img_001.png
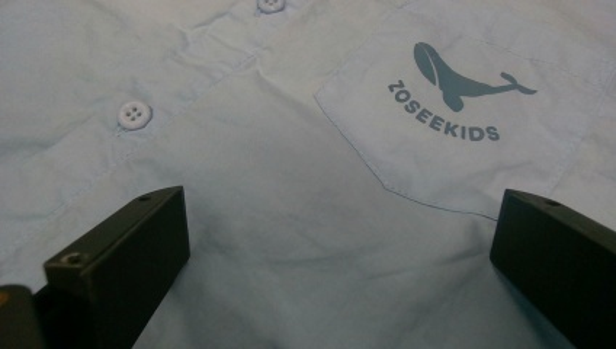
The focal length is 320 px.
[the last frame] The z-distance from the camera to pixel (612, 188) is 7.8 inches.
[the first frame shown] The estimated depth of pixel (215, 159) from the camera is 8.3 inches.
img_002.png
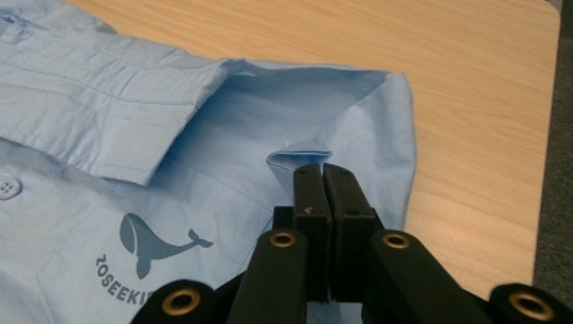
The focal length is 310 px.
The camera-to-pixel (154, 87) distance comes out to 7.1 inches.
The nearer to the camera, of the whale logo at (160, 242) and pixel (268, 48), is the whale logo at (160, 242).
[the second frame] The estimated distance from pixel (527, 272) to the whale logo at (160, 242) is 7.3 inches.
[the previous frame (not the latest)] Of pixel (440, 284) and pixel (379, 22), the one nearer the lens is pixel (440, 284).
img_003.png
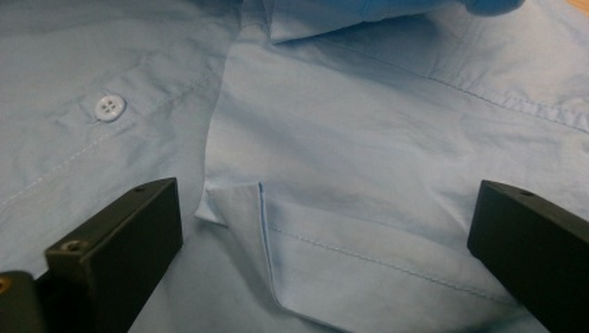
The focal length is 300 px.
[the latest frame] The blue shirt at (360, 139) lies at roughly 3.8 inches from the camera.
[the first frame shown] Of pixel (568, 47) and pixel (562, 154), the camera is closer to pixel (562, 154).
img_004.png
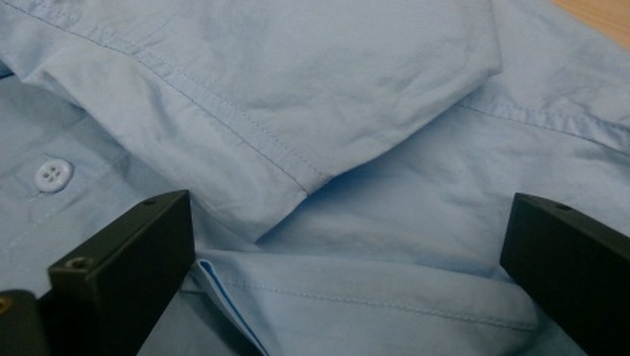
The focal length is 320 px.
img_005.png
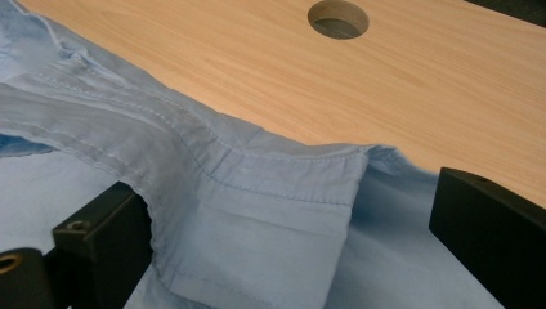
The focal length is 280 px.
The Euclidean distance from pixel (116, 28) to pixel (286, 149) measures 6.5 inches.
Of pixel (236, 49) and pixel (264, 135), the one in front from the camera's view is pixel (264, 135).
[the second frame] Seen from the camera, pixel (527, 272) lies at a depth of 6.1 inches.
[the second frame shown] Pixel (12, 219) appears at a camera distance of 6.4 inches.
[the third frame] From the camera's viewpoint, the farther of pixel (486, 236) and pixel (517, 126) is pixel (517, 126).
